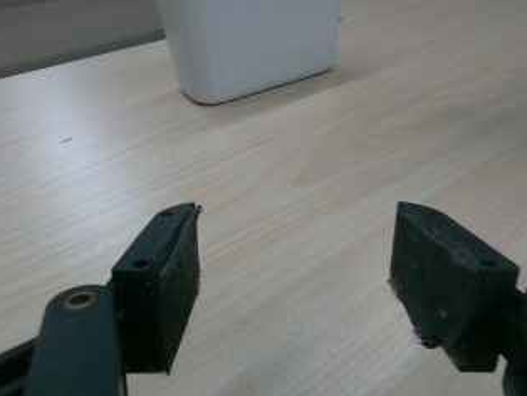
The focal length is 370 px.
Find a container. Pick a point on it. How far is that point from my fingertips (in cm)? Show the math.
Where the fingertips would meet: at (297, 225), depth ≈ 11.4 cm
Container: at (247, 46), depth ≈ 27.8 cm
Ahead = object depth - fingertip depth = 27.8 - 11.4 = 16.4 cm
Right of the fingertips ≈ -2.4 cm
Down from the fingertips ≈ -12.6 cm
Total distance = √(ahead² + right² + down²) = √(16.4² + (-2.4)² + (-12.6)²) = 20.8 cm
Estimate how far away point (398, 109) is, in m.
0.274
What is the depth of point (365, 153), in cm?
23.0
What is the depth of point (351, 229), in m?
0.178
